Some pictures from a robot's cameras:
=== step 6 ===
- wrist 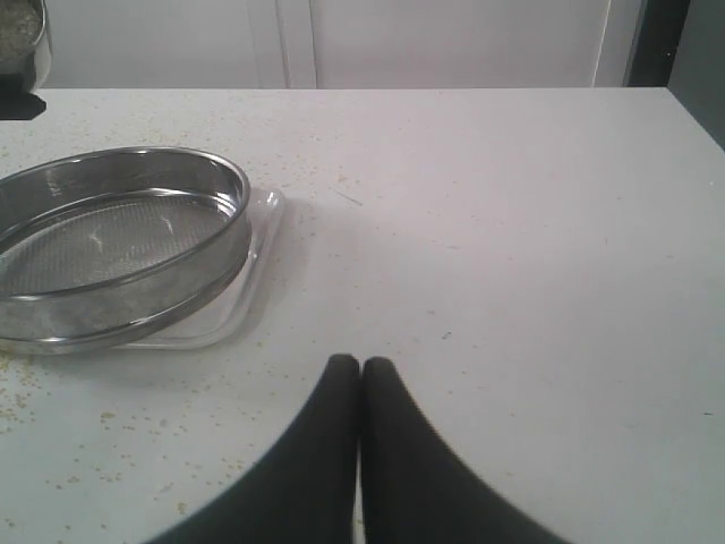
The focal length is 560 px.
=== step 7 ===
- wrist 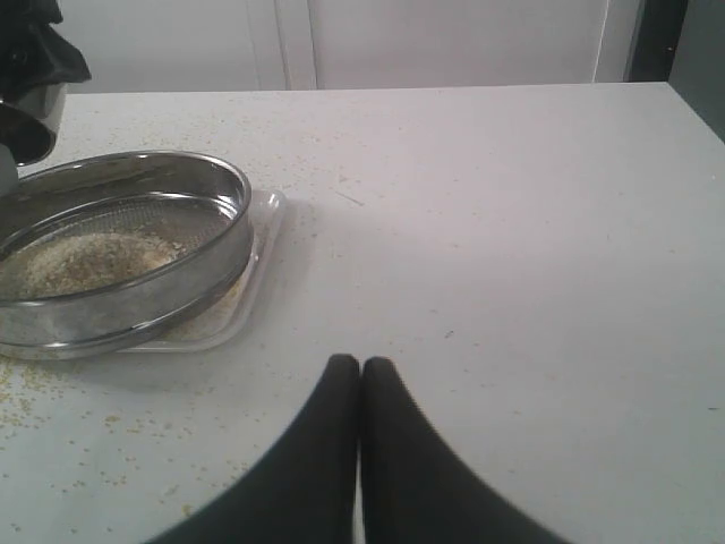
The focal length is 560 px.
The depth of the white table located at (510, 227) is 449 millimetres.
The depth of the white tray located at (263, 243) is 439 millimetres.
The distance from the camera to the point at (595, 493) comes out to 267 millimetres.
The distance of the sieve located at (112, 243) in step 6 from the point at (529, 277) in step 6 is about 323 millimetres.
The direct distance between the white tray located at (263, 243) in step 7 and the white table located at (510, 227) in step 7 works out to 197 millimetres.
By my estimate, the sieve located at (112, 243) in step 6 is 448 millimetres from the camera.
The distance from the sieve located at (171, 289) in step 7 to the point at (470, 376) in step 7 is 187 millimetres.
